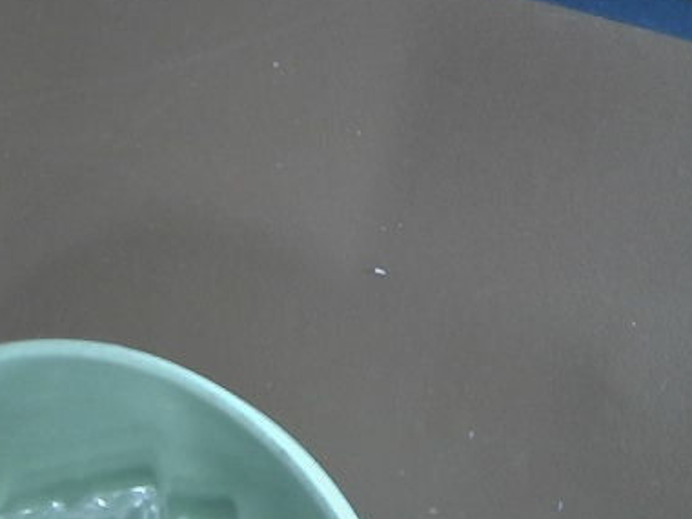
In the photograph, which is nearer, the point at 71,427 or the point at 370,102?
the point at 71,427

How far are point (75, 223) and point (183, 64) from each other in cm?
5.1

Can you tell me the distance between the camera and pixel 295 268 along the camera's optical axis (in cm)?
21.4

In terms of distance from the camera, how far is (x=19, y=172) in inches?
8.85

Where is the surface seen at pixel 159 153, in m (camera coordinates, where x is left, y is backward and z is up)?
(0.049, -0.220, 0.028)

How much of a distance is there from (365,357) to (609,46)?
0.321 feet

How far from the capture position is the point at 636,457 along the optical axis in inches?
7.93

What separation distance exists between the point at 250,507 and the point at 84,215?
0.087 meters

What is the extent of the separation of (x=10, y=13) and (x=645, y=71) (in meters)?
0.168

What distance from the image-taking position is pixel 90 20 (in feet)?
0.739

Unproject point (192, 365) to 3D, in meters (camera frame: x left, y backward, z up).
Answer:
(0.039, -0.215, -0.027)

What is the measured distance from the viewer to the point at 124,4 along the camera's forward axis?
8.83 inches

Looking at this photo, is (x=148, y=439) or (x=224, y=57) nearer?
(x=148, y=439)

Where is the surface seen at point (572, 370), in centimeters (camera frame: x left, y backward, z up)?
(-5.5, -20.4, -2.7)

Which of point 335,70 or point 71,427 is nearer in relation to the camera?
point 71,427

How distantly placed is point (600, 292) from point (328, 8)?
0.326ft

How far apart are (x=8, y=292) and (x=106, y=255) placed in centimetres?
2.9

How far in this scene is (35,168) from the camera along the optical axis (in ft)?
0.736

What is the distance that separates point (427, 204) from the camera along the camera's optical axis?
0.211m

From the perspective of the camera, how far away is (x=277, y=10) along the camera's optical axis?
8.63 inches

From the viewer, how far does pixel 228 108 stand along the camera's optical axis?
0.718 ft
